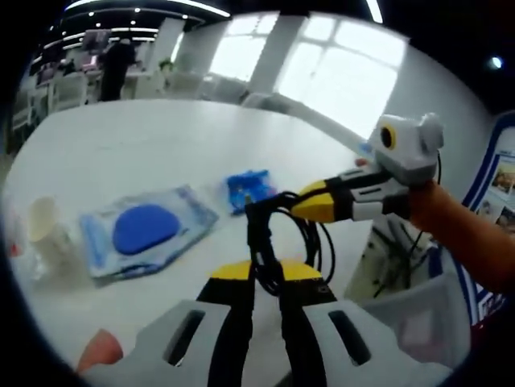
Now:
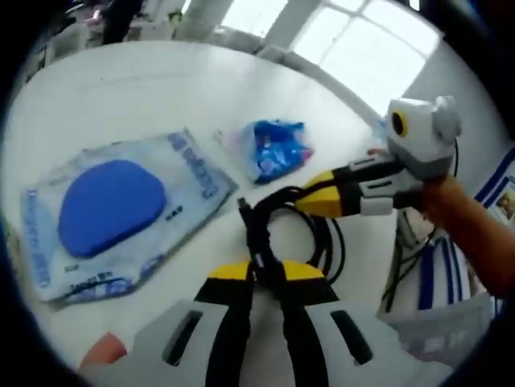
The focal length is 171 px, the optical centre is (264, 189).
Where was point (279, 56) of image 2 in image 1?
[262, 101]
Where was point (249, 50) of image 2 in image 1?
[236, 97]
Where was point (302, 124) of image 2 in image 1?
[267, 172]
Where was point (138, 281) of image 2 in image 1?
[163, 266]
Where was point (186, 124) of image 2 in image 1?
[187, 182]
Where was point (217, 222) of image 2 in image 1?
[208, 237]
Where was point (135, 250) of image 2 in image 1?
[162, 250]
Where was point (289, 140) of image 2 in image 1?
[257, 185]
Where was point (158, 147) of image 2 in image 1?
[172, 196]
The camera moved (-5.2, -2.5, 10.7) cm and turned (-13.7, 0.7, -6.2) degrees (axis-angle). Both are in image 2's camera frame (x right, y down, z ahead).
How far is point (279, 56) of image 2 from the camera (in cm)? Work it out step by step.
Same point in image 1: (262, 101)
Lens distortion: too large to triangulate
Depth ≈ 112.9 cm
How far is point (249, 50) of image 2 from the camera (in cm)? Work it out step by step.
Same point in image 1: (236, 97)
Lens distortion: too large to triangulate
Depth ≈ 183.2 cm
